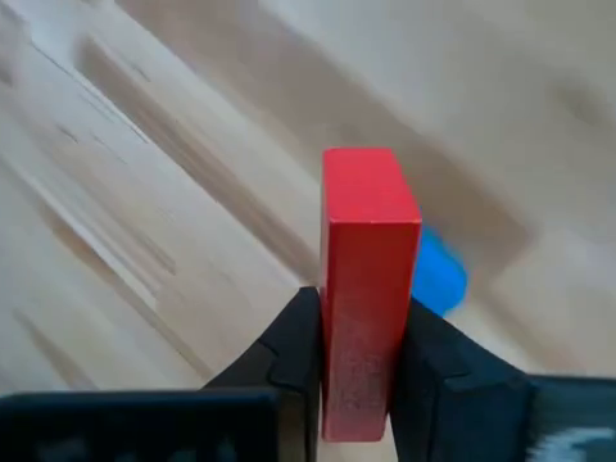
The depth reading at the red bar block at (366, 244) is 3 inches.
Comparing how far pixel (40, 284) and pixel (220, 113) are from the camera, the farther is pixel (40, 284).
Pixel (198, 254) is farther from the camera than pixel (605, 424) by 7 inches.
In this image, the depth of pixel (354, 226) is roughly 3 inches.
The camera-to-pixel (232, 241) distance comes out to 8 inches.
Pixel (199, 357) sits 10 inches from the camera.
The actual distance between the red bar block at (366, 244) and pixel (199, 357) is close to 8 inches.
